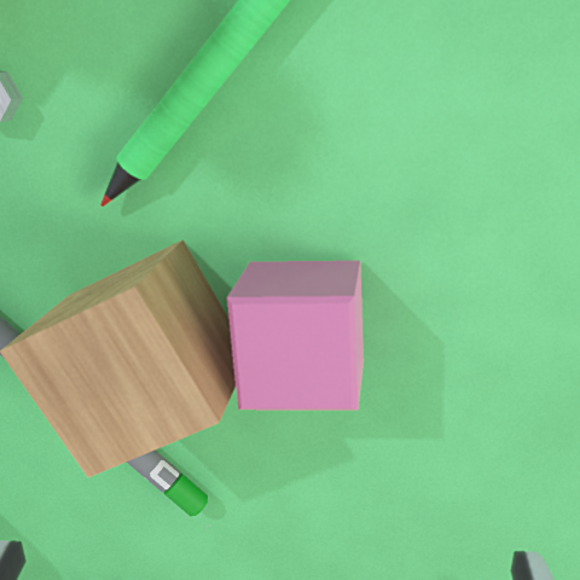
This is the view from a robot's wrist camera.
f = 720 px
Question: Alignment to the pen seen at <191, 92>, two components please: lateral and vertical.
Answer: 2.6 centimeters left, 5.8 centimeters up

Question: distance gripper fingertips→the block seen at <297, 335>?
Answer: 6.6 centimeters

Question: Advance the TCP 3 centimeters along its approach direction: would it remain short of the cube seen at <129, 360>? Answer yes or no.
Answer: yes

